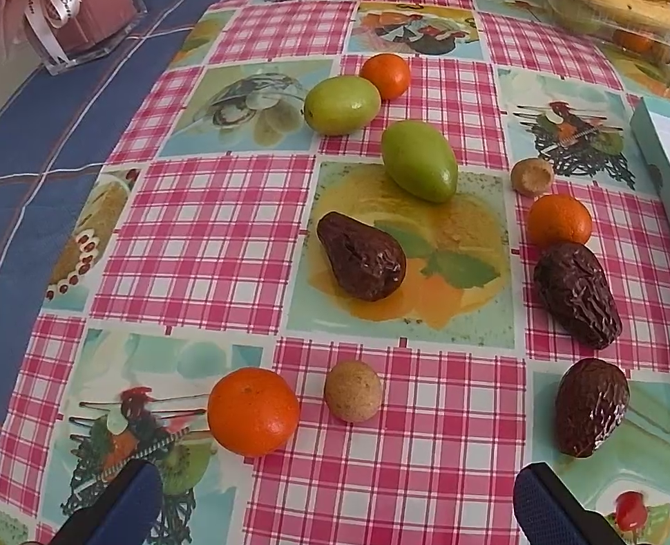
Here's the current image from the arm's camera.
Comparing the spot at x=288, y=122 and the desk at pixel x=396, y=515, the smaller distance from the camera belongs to the desk at pixel x=396, y=515.
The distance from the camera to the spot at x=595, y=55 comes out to 31.3 cm.
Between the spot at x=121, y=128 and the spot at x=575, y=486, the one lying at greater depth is the spot at x=121, y=128.
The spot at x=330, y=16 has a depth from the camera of 35.8 cm.
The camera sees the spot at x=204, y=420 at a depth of 18.6 cm.
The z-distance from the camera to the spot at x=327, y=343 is 20.0 cm.
